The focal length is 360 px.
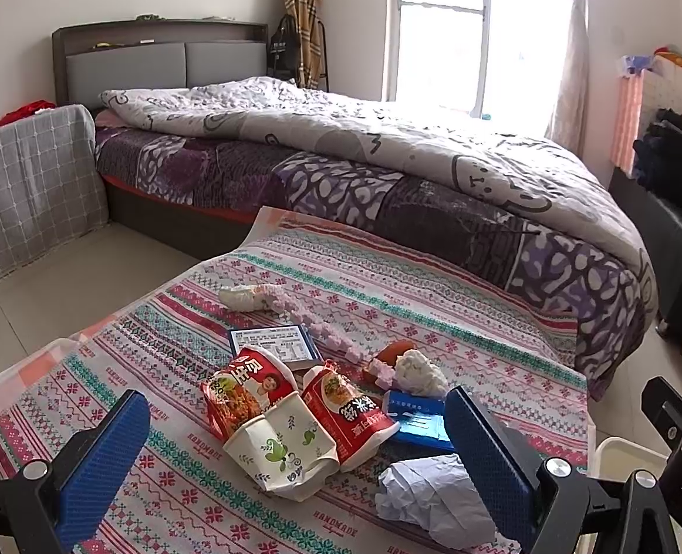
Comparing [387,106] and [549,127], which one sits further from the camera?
[549,127]

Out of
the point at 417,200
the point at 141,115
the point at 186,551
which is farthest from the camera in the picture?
the point at 141,115

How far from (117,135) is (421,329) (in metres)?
1.297

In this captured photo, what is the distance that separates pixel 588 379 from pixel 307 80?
2.677 metres

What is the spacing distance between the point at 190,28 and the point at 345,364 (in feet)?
7.157

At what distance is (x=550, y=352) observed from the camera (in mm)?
466

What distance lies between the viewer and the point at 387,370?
385mm

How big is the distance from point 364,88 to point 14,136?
2.463 meters

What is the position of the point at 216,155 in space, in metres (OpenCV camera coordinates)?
(-0.318, -0.322, 0.874)

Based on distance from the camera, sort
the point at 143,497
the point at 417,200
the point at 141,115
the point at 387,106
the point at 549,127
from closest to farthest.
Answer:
the point at 143,497
the point at 417,200
the point at 141,115
the point at 387,106
the point at 549,127

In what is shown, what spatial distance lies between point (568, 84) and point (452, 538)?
2.556 meters

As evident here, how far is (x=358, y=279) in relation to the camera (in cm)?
54.6

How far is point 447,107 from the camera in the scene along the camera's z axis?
8.082 ft

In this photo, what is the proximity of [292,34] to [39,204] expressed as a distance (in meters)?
2.090

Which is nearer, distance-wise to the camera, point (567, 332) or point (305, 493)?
point (305, 493)

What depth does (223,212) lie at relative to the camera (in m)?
0.875

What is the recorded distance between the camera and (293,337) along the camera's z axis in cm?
41.3

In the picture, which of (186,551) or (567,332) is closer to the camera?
(186,551)

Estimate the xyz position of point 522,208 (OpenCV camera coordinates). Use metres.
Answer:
(0.351, -0.132, 0.625)

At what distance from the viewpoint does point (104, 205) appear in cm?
121.6

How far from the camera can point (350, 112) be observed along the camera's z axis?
1.452 m

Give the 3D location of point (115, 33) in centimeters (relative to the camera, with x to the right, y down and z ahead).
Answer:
(-107.5, -125.9, 124.9)

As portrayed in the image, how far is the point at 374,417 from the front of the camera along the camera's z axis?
11.82 inches
